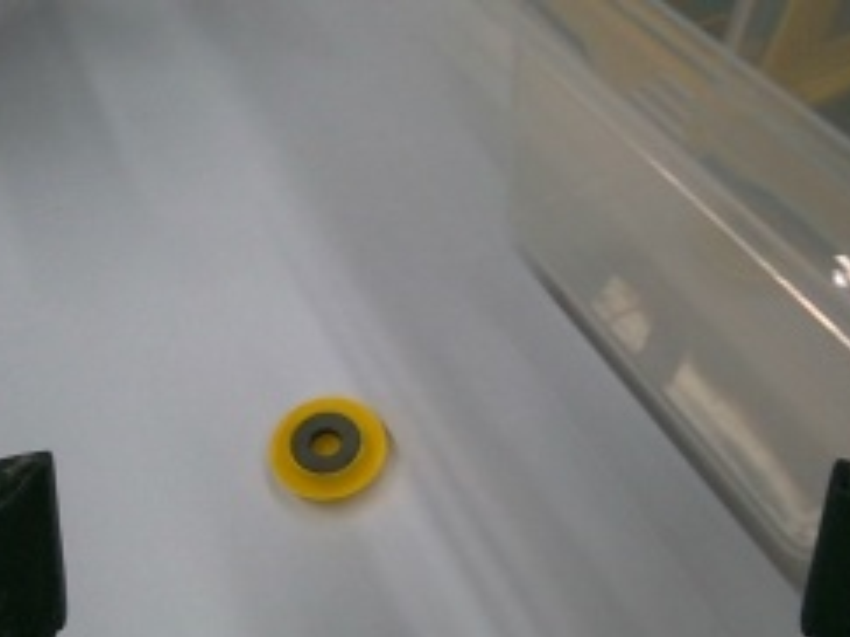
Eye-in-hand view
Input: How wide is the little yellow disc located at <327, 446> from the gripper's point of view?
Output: The real width of the little yellow disc located at <327, 446> is roughly 2.9 cm.
